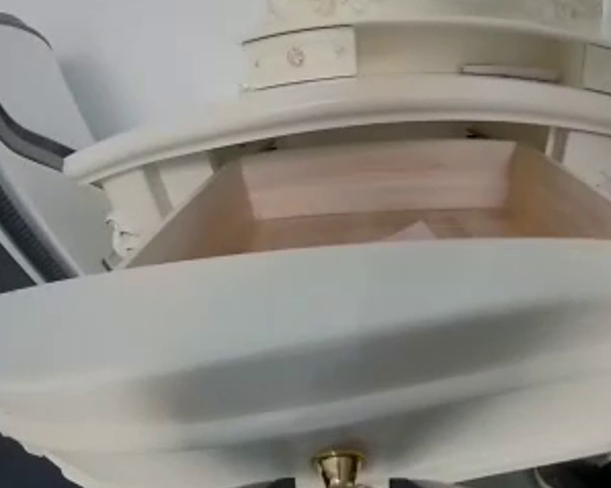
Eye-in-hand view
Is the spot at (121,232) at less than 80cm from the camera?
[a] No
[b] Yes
[b]
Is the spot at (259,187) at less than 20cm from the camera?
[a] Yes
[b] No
[b]
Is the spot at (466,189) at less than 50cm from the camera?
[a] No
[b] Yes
[b]
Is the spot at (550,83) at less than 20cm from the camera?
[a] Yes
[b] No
[b]
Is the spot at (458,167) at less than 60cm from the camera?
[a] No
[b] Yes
[b]
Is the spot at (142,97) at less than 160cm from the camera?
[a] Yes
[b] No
[a]
